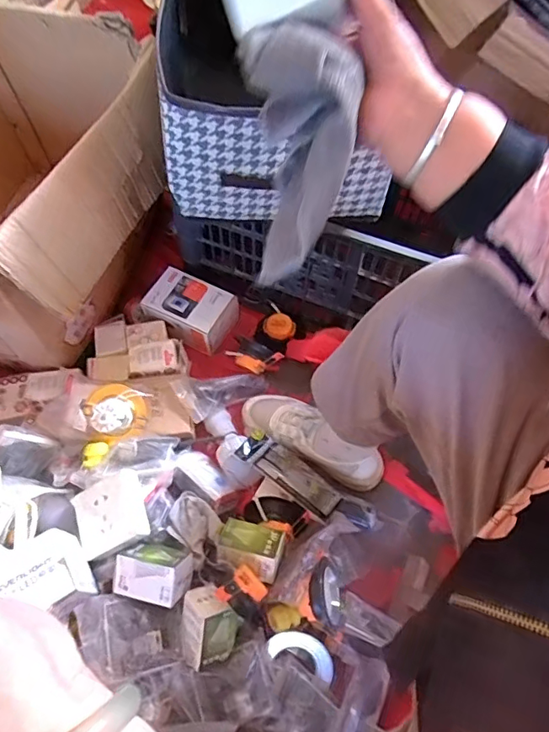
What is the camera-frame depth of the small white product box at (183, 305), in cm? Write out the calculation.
Opposite edges: (155, 282), (229, 332)
Real size parallel to the image plane ≈ 16.0 cm
Size in pixels = sqrt((229 - 155)^2 + (332 - 282)^2) = 89 px
Focal length ≈ 500 px
Distance = focal length * real size / size in pixels = 500 * 16.0 / 89 = 89.9 cm
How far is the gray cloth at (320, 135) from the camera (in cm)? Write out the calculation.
Opposite edges: (277, 22), (299, 270)
Real size parallel to the image plane ≈ 17.4 cm
Size in pixels = sqrt((299 - 277)^2 + (270 - 22)^2) = 249 px
Distance = focal length * real size / size in pixels = 500 * 17.4 / 249 = 34.9 cm
